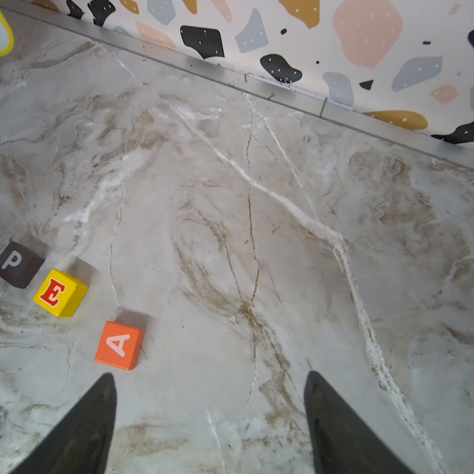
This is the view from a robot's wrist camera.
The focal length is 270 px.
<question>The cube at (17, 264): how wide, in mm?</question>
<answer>approximately 34 mm</answer>
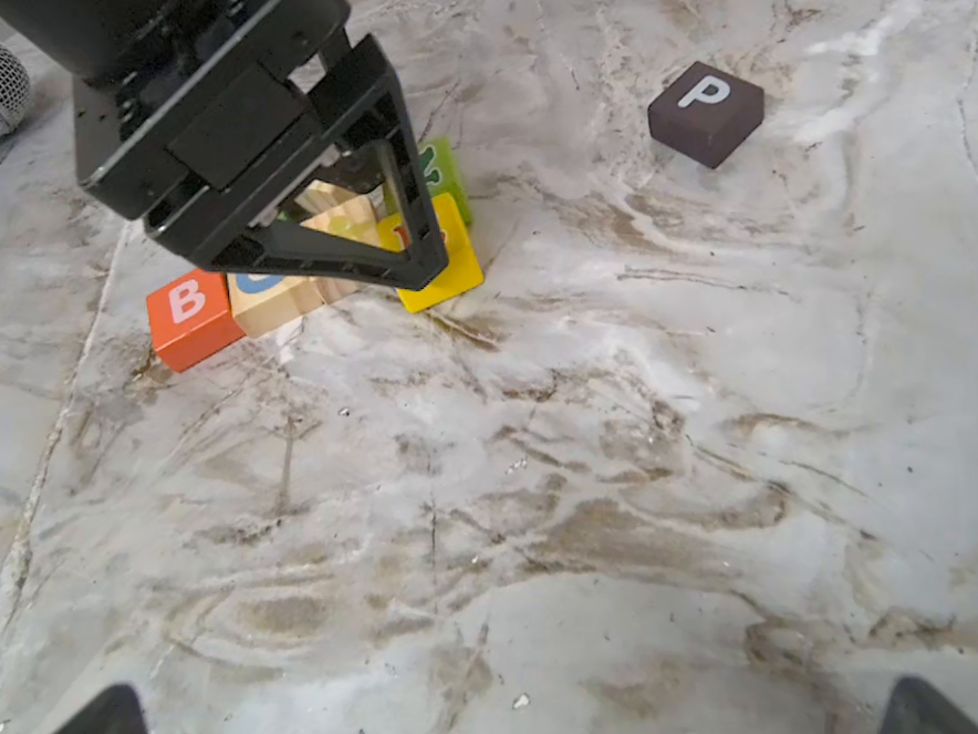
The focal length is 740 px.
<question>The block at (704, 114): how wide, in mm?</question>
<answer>approximately 33 mm</answer>
